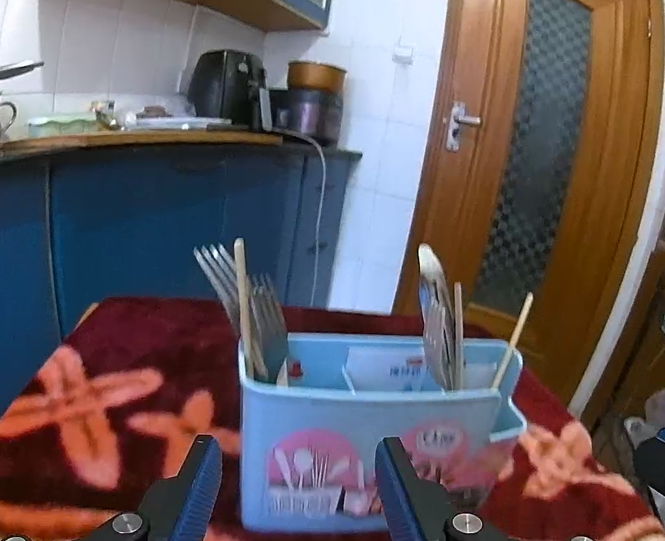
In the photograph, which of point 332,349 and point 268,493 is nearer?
point 268,493

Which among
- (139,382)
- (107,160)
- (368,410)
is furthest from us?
(107,160)

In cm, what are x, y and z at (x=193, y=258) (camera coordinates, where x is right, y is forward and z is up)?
(-32.1, 90.2, 3.4)

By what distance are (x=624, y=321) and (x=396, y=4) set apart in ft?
4.794

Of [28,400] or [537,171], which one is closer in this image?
[28,400]

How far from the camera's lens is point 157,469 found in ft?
0.771

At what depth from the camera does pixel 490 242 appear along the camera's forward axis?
1.398 meters

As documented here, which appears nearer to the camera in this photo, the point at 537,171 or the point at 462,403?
the point at 462,403

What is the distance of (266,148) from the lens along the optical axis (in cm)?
104.1

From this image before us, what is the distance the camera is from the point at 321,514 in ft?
0.686

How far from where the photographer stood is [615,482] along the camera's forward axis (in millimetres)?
282

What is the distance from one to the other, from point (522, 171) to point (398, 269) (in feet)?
2.101

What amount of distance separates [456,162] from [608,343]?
2.892 feet

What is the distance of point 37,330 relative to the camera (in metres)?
0.545

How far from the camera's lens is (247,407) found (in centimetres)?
18.6

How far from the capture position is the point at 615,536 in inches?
8.60

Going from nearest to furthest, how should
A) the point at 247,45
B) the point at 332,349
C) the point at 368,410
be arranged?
the point at 368,410 → the point at 332,349 → the point at 247,45

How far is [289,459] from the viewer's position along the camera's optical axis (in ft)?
0.635

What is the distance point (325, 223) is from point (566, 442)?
1.271m

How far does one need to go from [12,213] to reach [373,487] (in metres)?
0.606

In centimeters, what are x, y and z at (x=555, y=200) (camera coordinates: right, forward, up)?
(79.8, 127.8, 28.0)

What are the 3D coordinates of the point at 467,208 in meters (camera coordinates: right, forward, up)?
(0.482, 1.385, 0.232)

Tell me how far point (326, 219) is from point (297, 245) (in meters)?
0.212
